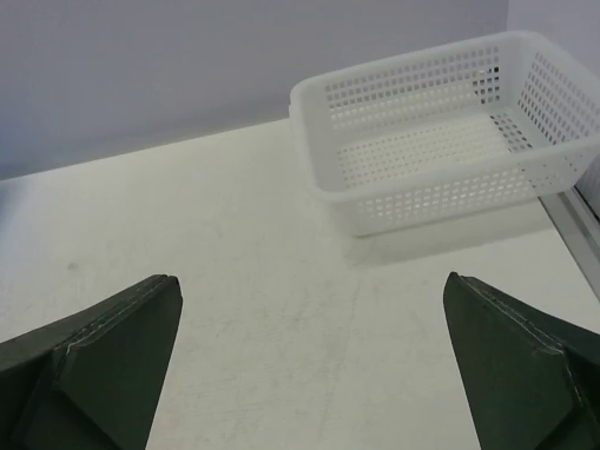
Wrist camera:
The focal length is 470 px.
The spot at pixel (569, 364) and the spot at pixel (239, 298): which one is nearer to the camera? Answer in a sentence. The spot at pixel (569, 364) is the nearer one.
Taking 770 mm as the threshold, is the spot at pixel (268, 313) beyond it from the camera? No
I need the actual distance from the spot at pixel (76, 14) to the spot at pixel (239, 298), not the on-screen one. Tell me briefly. approx 514 mm
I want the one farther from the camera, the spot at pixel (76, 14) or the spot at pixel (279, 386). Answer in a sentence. The spot at pixel (76, 14) is further.
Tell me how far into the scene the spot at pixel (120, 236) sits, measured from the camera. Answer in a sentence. It's 654 mm away.
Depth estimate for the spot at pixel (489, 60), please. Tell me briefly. Somewhere near 649 mm.
